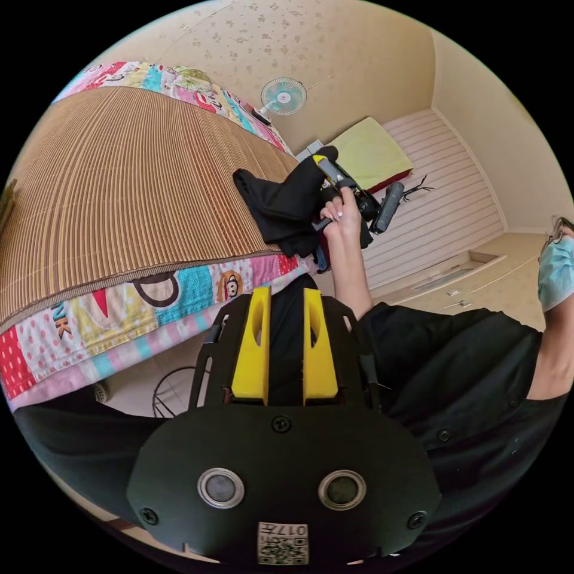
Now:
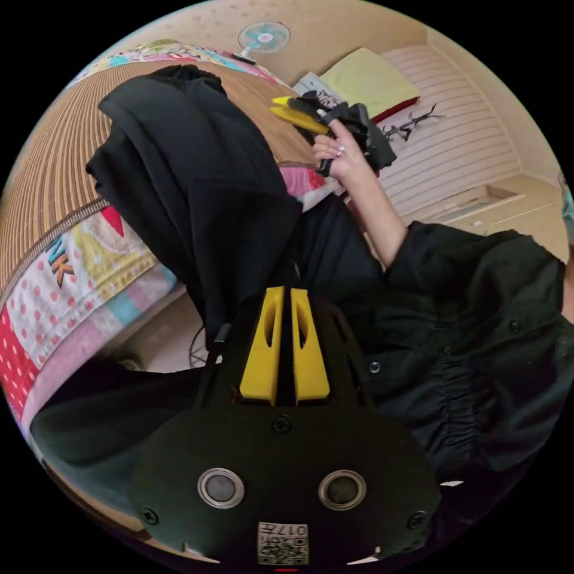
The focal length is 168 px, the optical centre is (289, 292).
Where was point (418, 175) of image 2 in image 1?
[401, 245]
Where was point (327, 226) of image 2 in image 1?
[289, 311]
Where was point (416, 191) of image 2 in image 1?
[398, 260]
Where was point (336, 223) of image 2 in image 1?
[298, 309]
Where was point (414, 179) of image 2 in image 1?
[397, 249]
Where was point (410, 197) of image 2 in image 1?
[392, 266]
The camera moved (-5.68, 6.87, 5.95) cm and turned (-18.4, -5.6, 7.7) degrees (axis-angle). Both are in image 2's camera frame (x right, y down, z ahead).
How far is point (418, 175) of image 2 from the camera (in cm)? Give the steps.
In image 1: (401, 245)
Lens distortion: too large to triangulate
Depth ≈ 161.1 cm
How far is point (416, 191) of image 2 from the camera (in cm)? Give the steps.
In image 1: (398, 260)
Lens distortion: too large to triangulate
Depth ≈ 178.9 cm
